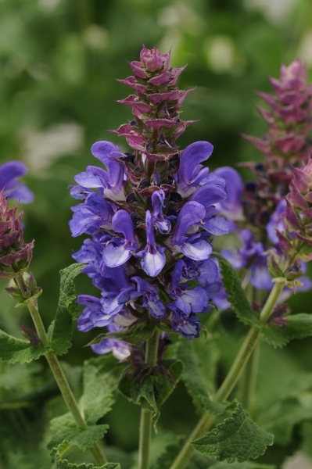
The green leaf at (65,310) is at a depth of 26 cm.
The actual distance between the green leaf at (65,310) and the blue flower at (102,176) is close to 4 cm.
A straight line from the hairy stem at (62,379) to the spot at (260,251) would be 9 cm long.
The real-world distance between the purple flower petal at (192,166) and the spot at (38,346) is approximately 7 cm.
